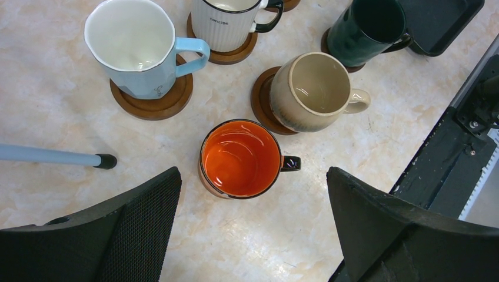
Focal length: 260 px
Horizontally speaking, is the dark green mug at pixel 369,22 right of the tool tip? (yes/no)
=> yes
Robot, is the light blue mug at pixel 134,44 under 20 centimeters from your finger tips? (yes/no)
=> no
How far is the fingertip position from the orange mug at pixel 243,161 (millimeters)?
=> 204 millimeters
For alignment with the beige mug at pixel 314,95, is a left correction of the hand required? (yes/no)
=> no
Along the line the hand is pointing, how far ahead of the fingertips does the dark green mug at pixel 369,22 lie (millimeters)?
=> 314 millimeters
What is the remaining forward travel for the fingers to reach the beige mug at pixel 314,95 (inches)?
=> 8.3 inches
